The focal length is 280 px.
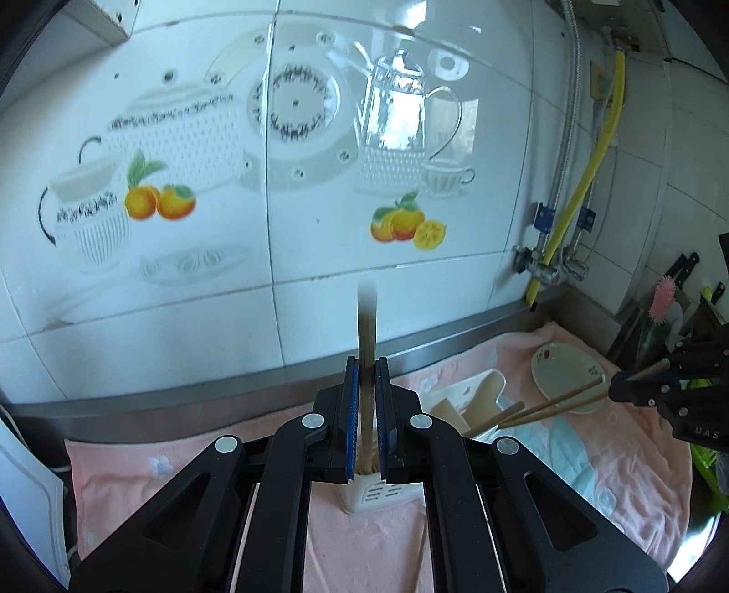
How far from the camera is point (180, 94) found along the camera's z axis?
0.132m

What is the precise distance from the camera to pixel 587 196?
36.9 centimetres

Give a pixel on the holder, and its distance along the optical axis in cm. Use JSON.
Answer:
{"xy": [455, 402], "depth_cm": 28.7}

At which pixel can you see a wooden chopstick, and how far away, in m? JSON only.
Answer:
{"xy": [365, 347], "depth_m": 0.114}

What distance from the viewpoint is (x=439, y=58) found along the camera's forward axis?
7.76 inches

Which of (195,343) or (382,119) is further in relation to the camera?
(195,343)

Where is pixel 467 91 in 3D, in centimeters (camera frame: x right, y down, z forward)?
(10.7, -21.7, 22.8)

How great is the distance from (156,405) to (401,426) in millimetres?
302

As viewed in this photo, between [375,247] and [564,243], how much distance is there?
15.51 inches

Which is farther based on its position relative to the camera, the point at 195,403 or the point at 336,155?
the point at 195,403

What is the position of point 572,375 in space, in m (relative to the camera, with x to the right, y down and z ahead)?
(0.412, 0.162, 0.438)

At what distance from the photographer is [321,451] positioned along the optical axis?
0.228ft

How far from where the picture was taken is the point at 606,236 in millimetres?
448

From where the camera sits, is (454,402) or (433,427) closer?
(433,427)

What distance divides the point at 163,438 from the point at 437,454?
1.159 feet

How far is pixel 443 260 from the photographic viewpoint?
337mm

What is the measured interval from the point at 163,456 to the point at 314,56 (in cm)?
46.2

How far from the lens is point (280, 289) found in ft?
0.855

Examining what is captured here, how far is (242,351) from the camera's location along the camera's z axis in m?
0.275
